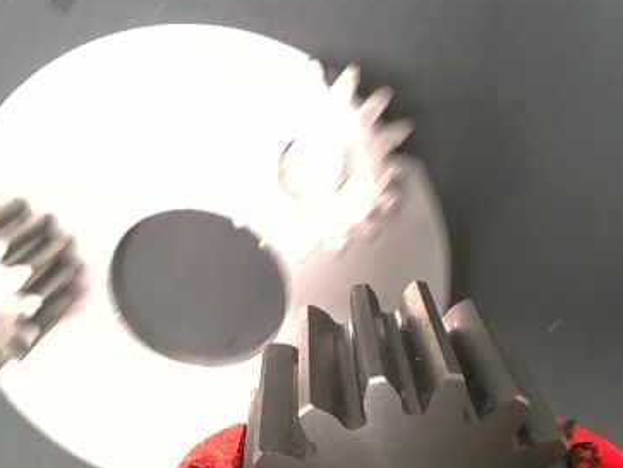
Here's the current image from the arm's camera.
pixel (424, 330) depth: 0.083 metres.
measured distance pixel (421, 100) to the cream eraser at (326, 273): No cream eraser in this image.
pixel (9, 282) depth (from camera): 0.155 metres.
dist pixel (138, 115) to the plate at (145, 107): 0.003 metres.
